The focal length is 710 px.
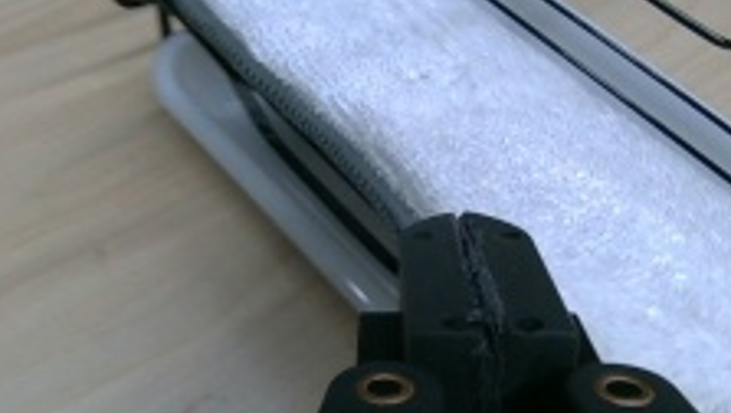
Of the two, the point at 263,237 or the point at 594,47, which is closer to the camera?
the point at 263,237

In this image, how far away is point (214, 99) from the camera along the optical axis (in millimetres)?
202

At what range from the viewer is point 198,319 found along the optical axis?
187 mm

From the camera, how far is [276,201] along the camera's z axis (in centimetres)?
18.6

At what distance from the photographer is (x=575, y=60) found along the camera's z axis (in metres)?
0.238

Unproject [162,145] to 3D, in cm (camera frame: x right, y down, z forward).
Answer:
(-6.2, -1.8, 22.2)

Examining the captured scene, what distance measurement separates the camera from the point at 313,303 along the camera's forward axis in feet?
0.636

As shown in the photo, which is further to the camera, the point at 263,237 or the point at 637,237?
the point at 263,237

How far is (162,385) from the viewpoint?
0.175 metres

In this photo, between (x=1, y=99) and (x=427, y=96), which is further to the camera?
(x=1, y=99)

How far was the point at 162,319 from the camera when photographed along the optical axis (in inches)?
7.32

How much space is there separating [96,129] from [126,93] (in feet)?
0.057

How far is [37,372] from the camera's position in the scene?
0.571 ft

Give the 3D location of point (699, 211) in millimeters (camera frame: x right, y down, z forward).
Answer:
(77, 1, 160)

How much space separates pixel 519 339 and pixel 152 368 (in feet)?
0.411

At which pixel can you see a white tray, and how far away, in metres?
(211, 119), 0.198 metres

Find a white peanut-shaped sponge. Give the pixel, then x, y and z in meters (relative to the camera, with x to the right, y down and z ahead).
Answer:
(522, 129), at (0.038, -0.018, 0.169)

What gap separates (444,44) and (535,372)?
4.87 inches

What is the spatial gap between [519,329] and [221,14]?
0.125 meters
